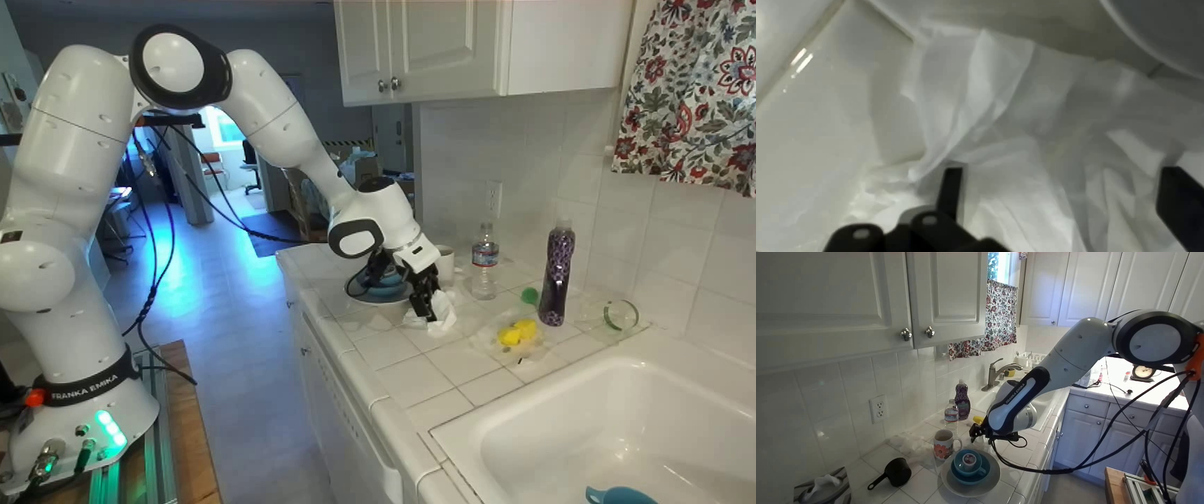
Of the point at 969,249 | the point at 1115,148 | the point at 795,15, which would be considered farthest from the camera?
the point at 1115,148

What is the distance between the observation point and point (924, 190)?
0.161 metres

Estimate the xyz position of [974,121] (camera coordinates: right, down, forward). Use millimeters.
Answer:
(-2, -1, 147)

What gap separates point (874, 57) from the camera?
13.4cm

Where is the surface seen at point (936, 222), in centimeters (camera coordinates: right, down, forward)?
(-1.3, 2.8, 11.5)

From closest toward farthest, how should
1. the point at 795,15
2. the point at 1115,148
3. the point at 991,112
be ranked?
the point at 795,15
the point at 991,112
the point at 1115,148

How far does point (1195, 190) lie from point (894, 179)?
11.2cm

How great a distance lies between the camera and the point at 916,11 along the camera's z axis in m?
0.129

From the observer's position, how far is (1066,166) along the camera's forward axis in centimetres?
16.8

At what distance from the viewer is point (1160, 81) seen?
17.3 centimetres

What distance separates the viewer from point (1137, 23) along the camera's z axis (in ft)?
0.397

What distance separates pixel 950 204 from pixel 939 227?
0.052 ft

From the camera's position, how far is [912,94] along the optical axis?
0.146 metres

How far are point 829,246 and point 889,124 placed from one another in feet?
0.186

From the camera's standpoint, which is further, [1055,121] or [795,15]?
[1055,121]

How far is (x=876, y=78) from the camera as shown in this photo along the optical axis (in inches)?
5.46

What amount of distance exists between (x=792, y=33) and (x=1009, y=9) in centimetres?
7.0

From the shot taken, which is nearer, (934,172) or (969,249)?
(969,249)

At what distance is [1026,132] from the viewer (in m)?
0.157

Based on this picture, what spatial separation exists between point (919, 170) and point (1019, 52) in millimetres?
60

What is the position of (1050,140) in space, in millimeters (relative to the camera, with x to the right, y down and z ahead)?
(29, 6, 162)

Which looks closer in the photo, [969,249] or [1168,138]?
[969,249]

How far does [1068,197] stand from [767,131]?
0.394ft
